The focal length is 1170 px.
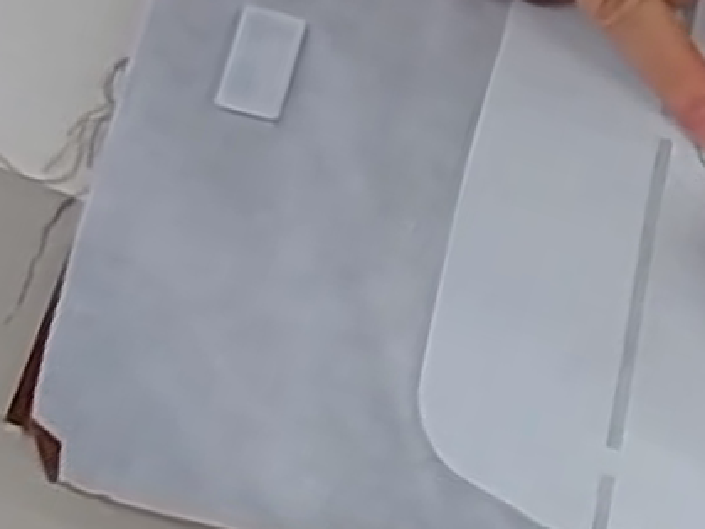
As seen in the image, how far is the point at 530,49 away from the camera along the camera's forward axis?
33.8 cm

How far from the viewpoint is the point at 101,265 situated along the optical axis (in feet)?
1.116

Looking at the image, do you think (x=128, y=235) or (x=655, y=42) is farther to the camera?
(x=128, y=235)

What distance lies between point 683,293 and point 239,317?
0.400 ft

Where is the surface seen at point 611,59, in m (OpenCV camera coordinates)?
(0.074, -0.059, 0.328)

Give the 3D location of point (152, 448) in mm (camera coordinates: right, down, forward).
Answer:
(-52, 48, 333)

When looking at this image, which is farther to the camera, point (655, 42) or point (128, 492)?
point (128, 492)

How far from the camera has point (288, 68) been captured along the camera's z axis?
34.8 cm

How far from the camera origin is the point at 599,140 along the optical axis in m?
0.321

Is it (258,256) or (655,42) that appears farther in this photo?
(258,256)

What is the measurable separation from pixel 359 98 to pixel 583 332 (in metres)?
0.095

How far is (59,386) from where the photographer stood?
1.120ft

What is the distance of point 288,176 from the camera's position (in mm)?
342

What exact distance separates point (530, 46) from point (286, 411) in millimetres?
124

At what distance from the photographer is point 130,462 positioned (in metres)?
0.333

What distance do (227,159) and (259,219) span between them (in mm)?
21

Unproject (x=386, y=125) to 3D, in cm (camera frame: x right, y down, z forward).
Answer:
(1.0, -4.0, 33.9)

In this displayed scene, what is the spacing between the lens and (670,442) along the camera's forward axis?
0.312 m

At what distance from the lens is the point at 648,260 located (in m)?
0.313

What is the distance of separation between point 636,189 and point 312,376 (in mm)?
102

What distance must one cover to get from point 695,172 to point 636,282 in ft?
0.112
